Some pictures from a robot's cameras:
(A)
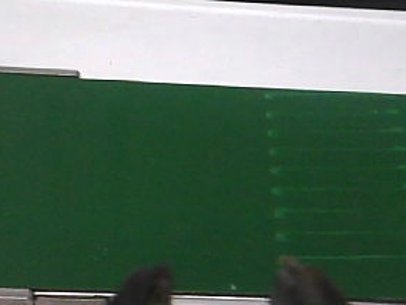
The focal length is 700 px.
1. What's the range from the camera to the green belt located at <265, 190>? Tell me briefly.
That's 36.7 cm.
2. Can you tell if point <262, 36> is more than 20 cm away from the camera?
Yes.
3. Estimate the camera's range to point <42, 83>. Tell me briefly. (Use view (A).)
Roughly 41.7 cm from the viewpoint.
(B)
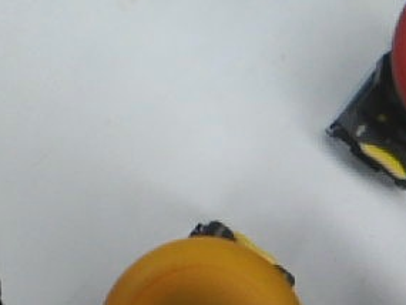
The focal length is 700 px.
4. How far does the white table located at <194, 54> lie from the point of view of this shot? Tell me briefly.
Looks like 20.7 cm.
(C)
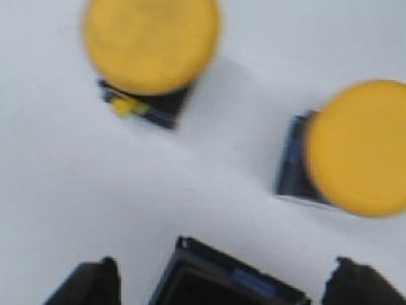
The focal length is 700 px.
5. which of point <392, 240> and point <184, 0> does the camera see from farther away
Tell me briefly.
Probably point <392, 240>.
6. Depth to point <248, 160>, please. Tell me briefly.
It's about 26.0 cm away.
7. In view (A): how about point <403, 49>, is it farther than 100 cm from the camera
No.
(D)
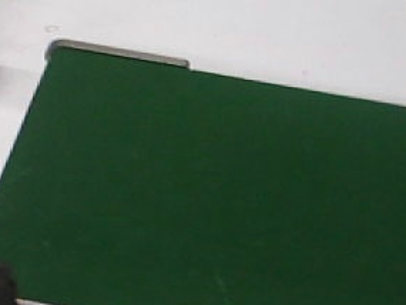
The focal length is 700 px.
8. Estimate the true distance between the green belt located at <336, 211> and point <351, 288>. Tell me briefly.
That's roughly 4.1 cm.
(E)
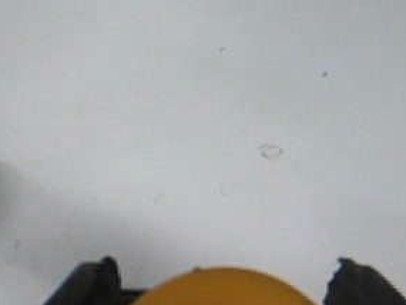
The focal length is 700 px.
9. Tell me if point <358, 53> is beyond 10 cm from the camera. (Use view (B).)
Yes.
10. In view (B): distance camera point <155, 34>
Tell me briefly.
About 20.8 cm.
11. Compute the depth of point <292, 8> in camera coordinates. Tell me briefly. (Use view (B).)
Approximately 20.8 cm.
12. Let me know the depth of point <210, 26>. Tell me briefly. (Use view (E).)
Somewhere near 29.4 cm.
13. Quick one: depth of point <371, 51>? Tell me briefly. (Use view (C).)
Depth: 26.5 cm.
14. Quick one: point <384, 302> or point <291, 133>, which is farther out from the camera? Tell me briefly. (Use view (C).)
Point <291, 133> is deeper.
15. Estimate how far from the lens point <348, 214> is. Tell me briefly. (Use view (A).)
About 35.8 cm from the camera.
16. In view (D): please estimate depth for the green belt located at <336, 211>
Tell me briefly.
About 34.2 cm.
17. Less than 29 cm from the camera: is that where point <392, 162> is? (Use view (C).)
Yes.
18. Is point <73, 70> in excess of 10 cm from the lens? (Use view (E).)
Yes.
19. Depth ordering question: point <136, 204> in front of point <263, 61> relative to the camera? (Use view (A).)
Yes.
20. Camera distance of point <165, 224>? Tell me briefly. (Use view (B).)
Close to 20.1 cm.
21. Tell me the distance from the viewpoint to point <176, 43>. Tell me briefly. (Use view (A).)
Around 56.5 cm.
